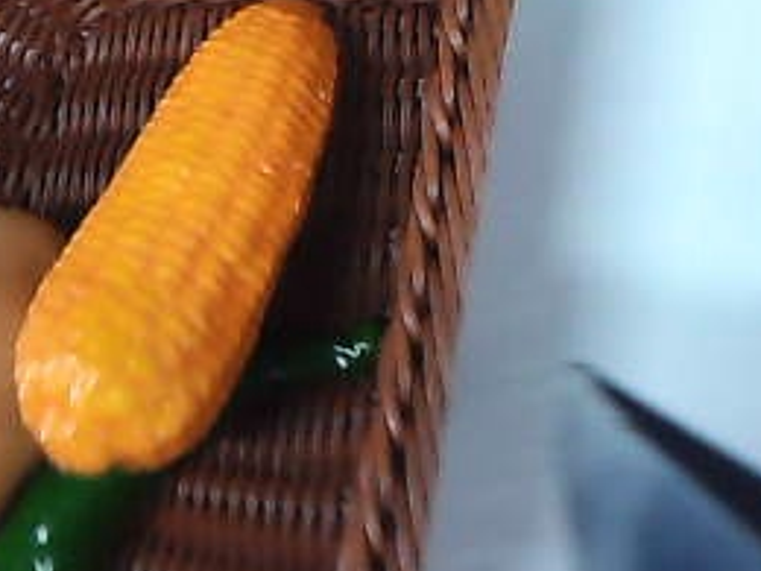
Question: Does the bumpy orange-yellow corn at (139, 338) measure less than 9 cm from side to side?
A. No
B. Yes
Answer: B

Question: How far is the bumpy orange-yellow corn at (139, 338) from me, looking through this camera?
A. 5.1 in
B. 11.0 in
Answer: B

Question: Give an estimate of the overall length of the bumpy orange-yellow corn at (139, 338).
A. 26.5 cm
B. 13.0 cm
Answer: B

